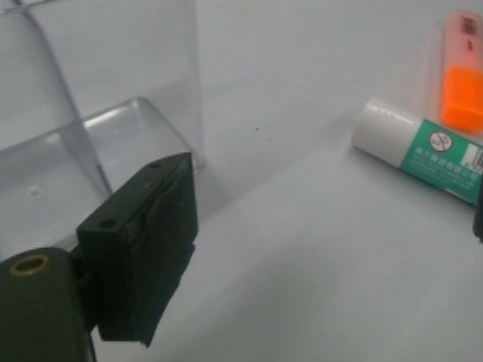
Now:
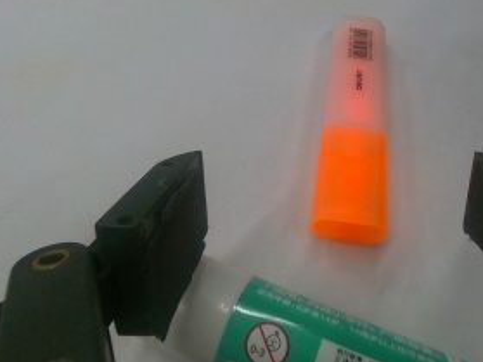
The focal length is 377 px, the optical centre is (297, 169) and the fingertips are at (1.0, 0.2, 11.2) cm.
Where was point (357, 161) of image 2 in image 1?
[472, 85]
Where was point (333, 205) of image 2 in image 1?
[458, 102]
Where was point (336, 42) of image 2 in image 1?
[451, 24]
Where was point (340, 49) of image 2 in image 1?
[455, 27]
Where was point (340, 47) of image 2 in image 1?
[455, 27]
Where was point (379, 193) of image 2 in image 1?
out of view
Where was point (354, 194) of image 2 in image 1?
[470, 99]
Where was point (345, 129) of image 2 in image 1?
[463, 68]
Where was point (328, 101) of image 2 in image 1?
[448, 55]
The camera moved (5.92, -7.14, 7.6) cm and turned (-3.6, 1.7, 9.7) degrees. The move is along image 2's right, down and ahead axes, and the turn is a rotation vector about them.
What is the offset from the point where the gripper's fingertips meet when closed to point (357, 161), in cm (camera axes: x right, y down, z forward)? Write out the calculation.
In image 1: (472, 85)
Lens distortion: small
Corrected for the turn = (472, 85) rotated by (3.6, -1.7, -9.7) degrees = (443, 33)
Shift in y = 33 - 161 = -128 px
Pixels from centre = 33 - 169 = -136 px
Depth = (focal length * move down - pixels from centre * move ahead) / shift = (377 * (-7.14) - (-136) * 7.6) / (-128) = (-2691.78 - (-1033.6)) / (-128) = -1658.18 / (-128) = 13.0 cm
Right of the camera = (x - centre x) * depth / focal length = (357 - 297) * 13.0 / 377 = 2.1 cm
Down from the camera = (y - centre y) * depth / focal length = (161 - 169) * 13.0 / 377 = -0.3 cm
From the fingertips = (right, down, depth) - fingertips = (2.1, -0.3, 13.0) - (1.0, 0.2, 11.2) = (1.1, -0.5, 1.8) cm
Would the fingertips close on that exact spot? no
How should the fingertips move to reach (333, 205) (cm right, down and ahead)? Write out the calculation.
In image 1: (458, 102)
Lens distortion: small
Corrected for the turn = (458, 102) rotated by (3.6, -1.7, -9.7) degrees = (432, 53)
Shift in y = 53 - 205 = -152 px
Pixels from centre = 53 - 169 = -116 px
Depth = (focal length * move down - pixels from centre * move ahead) / shift = (377 * (-7.14) - (-116) * 7.6) / (-152) = (-2691.78 - (-881.6)) / (-152) = -1810.18 / (-152) = 11.9 cm
Right of the camera = (x - centre x) * depth / focal length = (333 - 297) * 11.9 / 377 = 1.1 cm
Down from the camera = (y - centre y) * depth / focal length = (205 - 169) * 11.9 / 377 = 1.1 cm
From the fingertips = (right, down, depth) - fingertips = (1.1, 1.1, 11.9) - (1.0, 0.2, 11.2) = (0.1, 0.9, 0.7) cm
Would the fingertips close on that exact spot? maybe
